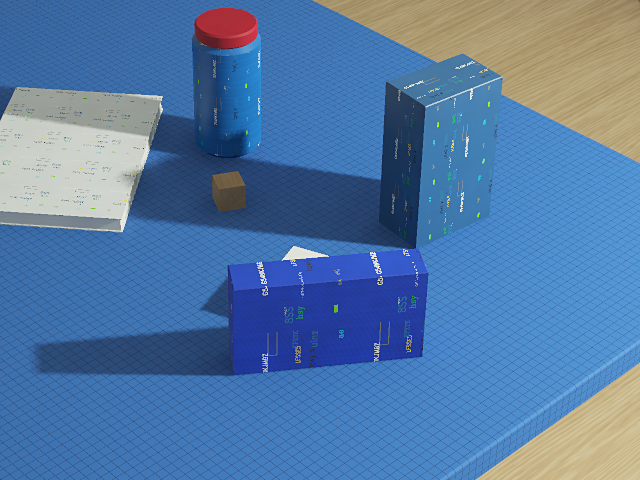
Measured from the camera, the point at [38, 31] sits behind the jar near [227, 82] by 0.28 m.
The z-distance from the camera to the point at [199, 74] is 1.62 m.
In this image, the depth of the block near [228, 191] is roughly 1.58 m.
From where the picture was taken, the point at [139, 57] is about 1.84 m away.
Taking depth into account, the point at [199, 74] and the box near [439, 149] are 0.28 m apart.
The box near [439, 149] sits 1.49 m from the camera.
The distance between the camera and the point at [275, 234] comes out to 1.56 m.
